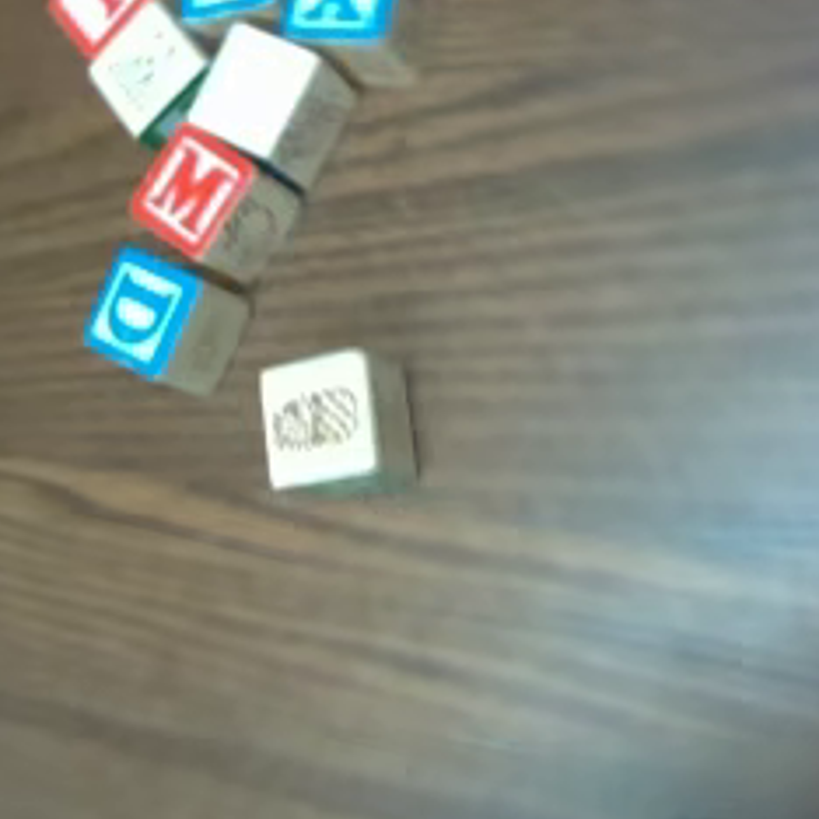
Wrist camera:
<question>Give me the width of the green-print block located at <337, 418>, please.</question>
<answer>3.9 cm</answer>
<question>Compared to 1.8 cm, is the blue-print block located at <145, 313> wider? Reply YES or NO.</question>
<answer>YES</answer>
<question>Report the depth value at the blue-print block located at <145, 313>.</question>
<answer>31.4 cm</answer>
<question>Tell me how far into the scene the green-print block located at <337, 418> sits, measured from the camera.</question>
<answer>28.4 cm</answer>
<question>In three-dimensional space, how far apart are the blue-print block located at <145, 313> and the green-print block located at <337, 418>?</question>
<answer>6.7 cm</answer>
